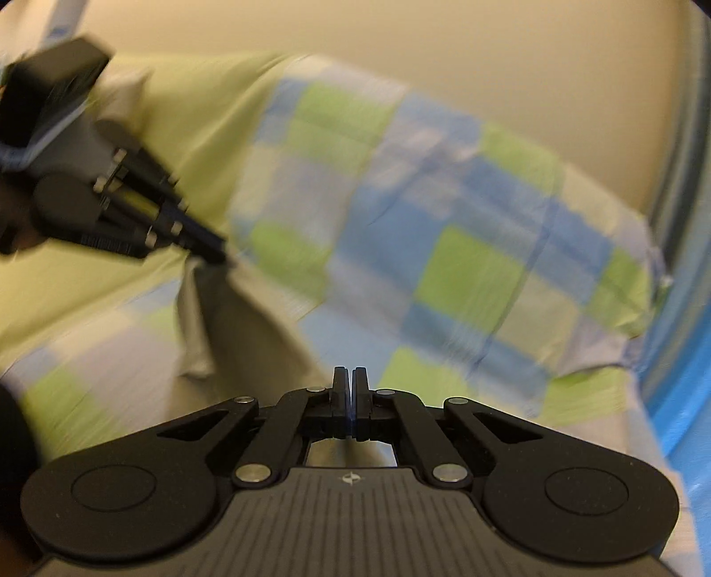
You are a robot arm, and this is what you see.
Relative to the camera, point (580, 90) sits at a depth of 23.6 in.
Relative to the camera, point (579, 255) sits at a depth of 19.4 in.
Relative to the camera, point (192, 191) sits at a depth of 26.0 in.
